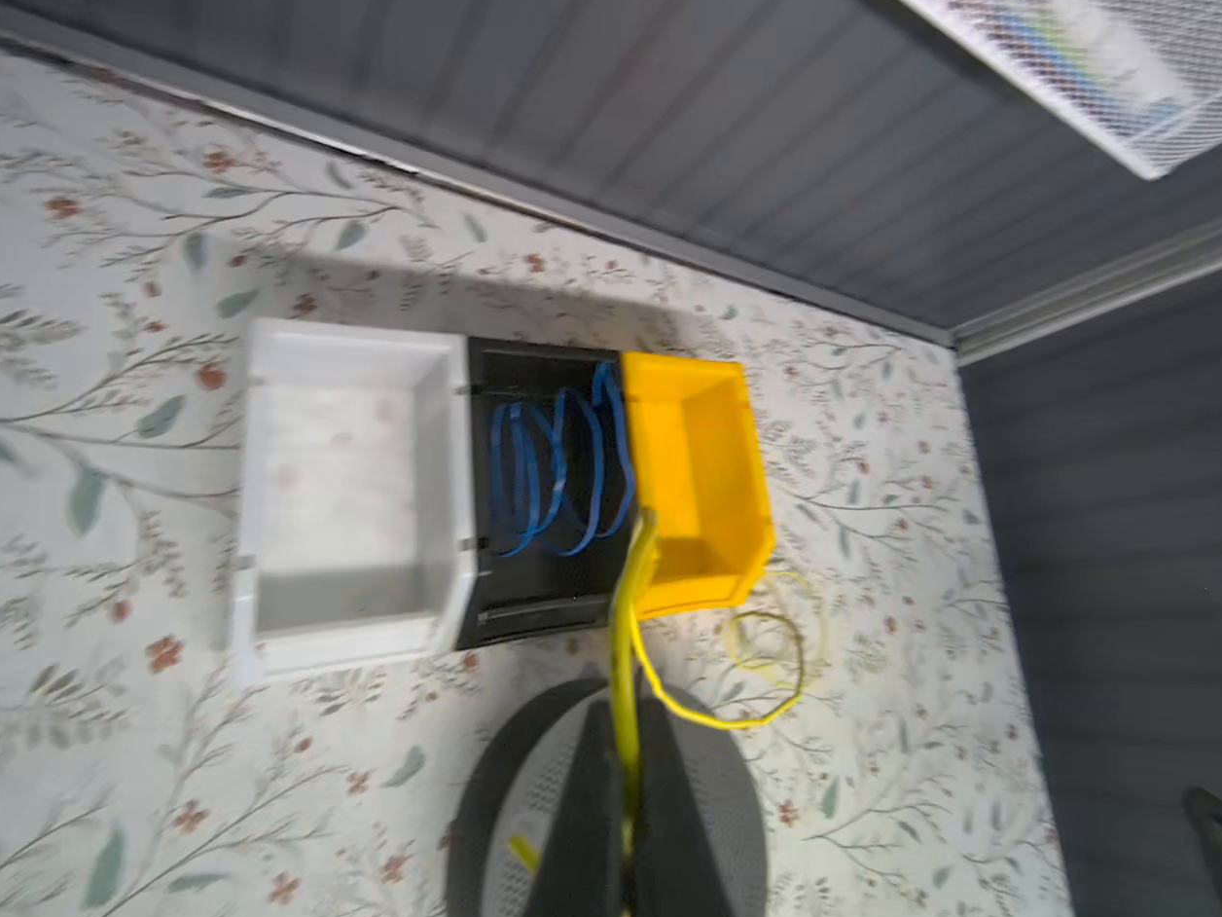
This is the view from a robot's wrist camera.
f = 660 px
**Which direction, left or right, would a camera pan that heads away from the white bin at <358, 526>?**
right

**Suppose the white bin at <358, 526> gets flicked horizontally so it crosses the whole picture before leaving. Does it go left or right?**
right

